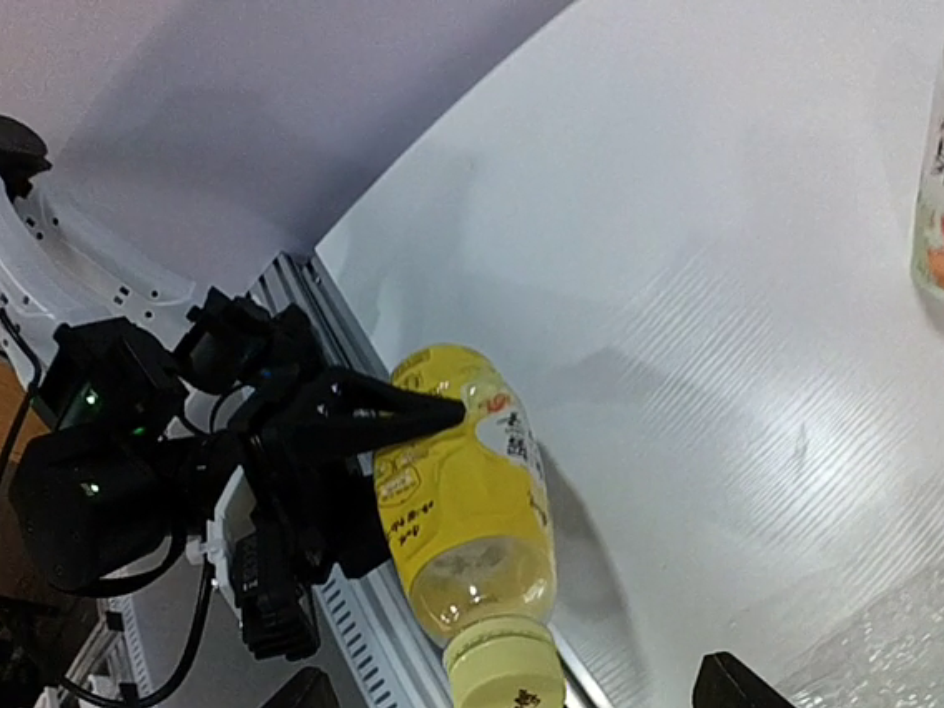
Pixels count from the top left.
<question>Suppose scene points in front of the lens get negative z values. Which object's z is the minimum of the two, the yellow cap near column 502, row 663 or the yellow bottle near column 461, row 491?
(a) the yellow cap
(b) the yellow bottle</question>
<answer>b</answer>
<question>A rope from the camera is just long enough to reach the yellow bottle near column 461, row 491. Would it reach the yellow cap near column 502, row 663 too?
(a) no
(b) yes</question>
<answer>b</answer>
